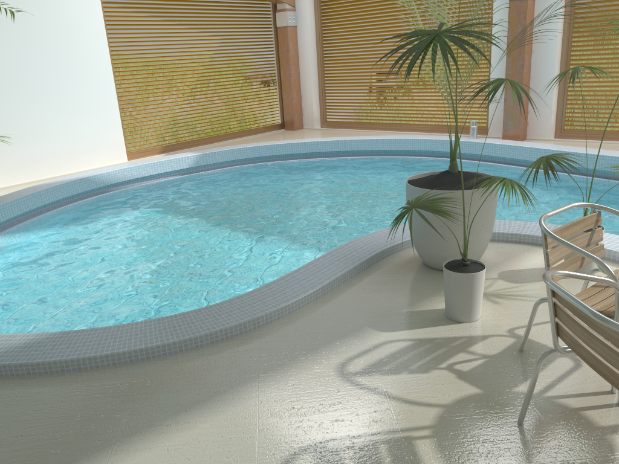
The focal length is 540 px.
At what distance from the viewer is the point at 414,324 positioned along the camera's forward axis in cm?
322

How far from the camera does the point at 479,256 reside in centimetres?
391

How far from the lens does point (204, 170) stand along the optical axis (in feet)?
31.2

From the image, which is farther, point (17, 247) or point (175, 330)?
point (17, 247)

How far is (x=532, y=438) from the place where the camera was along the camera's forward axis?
2236mm

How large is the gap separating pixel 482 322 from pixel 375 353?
0.73 m

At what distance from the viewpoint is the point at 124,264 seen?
5245mm

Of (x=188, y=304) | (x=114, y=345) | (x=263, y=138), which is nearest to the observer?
(x=114, y=345)

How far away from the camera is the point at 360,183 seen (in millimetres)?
7889

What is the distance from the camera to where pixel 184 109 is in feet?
54.0

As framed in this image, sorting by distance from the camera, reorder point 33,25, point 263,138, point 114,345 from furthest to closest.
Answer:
point 263,138, point 33,25, point 114,345

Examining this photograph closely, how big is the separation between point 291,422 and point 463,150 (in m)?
7.36

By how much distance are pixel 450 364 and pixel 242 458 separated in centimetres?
119

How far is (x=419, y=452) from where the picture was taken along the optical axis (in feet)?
7.21

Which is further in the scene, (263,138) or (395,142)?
(263,138)

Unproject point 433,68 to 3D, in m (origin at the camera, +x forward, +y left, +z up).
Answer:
(2.46, -0.57, 0.75)

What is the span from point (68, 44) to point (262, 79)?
347 inches

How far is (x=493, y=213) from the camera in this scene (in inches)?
149

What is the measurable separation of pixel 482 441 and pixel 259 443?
941 mm

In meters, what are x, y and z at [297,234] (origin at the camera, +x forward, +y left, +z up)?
(5.82, 0.13, -0.02)

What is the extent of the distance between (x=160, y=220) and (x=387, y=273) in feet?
12.0

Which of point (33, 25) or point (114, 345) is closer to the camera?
point (114, 345)

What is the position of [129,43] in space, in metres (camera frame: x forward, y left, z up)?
(15.69, 5.28, 5.51)
